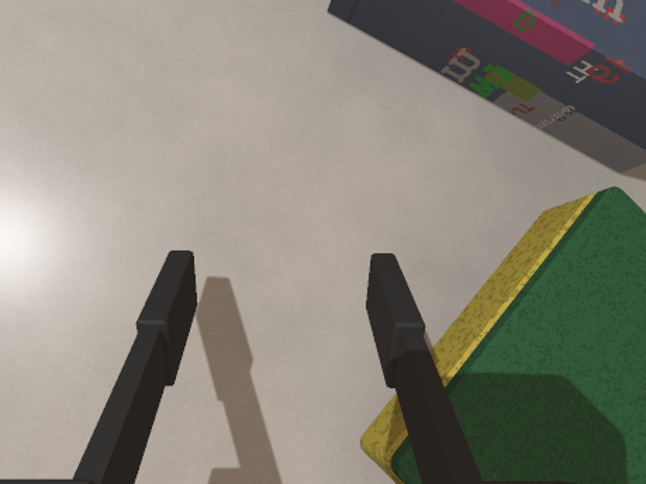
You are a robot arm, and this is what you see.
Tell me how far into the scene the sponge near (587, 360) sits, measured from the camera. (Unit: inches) 4.7
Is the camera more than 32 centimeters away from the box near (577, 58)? no
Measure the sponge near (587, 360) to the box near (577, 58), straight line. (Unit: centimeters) 7.7
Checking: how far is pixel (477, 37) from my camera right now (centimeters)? 13.9
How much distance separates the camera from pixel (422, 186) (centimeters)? 15.0
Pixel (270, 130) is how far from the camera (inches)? 5.6
